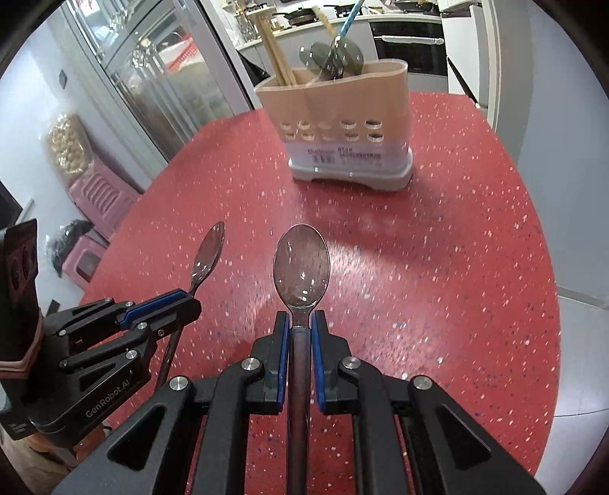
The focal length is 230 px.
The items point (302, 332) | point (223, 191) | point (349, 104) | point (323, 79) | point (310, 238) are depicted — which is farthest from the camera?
point (223, 191)

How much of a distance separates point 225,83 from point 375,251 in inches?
25.27

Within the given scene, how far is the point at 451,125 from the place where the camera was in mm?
274

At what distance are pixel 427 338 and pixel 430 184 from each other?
17.1 centimetres

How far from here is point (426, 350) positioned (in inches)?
5.71

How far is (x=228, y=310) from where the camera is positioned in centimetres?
22.0

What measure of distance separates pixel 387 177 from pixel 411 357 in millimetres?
175

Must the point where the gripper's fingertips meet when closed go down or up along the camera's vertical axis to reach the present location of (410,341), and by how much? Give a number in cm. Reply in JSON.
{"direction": "down", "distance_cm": 2.4}

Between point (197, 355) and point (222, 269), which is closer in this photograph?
point (197, 355)

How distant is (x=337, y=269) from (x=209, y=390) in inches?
6.25

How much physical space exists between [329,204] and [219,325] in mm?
172

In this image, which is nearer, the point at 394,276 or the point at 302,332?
the point at 302,332

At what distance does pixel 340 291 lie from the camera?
194 millimetres

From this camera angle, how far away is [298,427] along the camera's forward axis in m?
0.080

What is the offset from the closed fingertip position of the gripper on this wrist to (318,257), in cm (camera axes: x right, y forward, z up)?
(1.1, 0.6, 3.8)

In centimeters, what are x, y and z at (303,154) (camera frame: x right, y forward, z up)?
(0.7, 25.2, 12.3)

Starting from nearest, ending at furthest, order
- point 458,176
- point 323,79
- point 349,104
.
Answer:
point 349,104 → point 323,79 → point 458,176

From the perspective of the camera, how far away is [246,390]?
68 mm

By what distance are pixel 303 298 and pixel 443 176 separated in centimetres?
23.0

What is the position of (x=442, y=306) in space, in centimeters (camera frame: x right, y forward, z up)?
(11.4, 15.7, -3.6)

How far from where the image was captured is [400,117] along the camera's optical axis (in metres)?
0.167

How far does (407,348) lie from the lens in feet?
0.496

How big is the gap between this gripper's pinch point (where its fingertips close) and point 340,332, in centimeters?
6.0

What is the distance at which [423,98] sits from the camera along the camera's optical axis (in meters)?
0.352

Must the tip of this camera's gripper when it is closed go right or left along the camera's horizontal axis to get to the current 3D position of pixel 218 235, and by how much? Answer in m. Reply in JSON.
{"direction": "left", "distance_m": 0.062}

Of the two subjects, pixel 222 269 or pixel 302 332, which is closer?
pixel 302 332

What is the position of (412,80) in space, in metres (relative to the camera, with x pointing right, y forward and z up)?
(0.877, 1.235, 1.373)
